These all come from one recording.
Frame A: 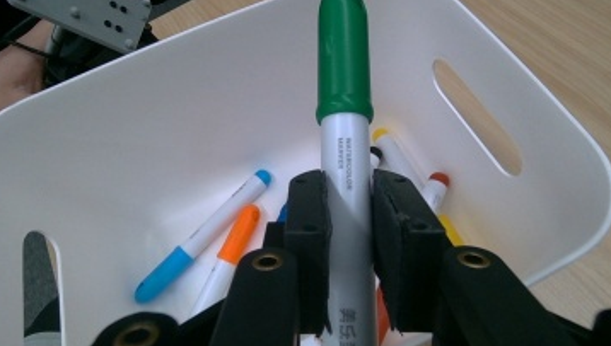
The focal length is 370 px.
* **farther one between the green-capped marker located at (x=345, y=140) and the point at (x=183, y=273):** point at (x=183, y=273)
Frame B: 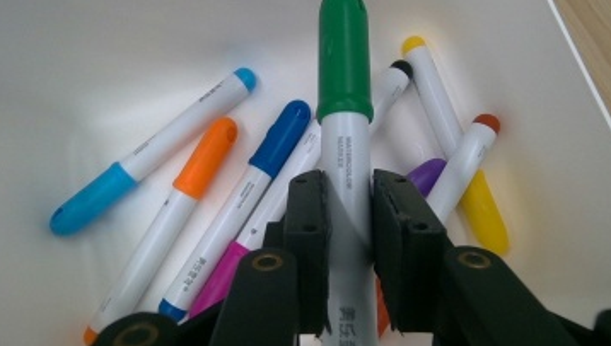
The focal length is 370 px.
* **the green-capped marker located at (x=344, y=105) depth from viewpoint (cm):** 11
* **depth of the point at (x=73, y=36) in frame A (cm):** 27
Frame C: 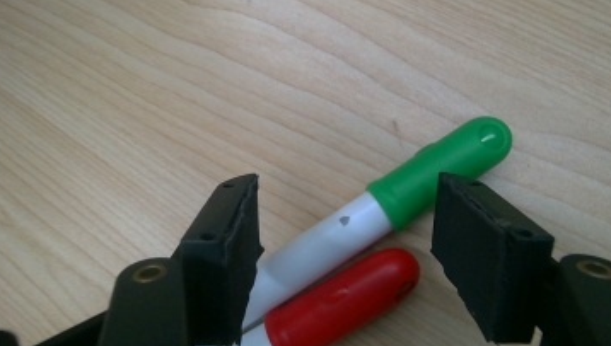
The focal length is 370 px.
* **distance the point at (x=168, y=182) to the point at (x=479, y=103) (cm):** 11
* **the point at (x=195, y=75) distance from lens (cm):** 14
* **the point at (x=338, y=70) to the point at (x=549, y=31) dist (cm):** 8
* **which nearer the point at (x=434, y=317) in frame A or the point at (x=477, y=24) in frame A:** point at (x=434, y=317) in frame A
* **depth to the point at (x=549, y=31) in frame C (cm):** 13
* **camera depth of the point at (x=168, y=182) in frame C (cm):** 13
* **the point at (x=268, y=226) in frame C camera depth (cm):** 13
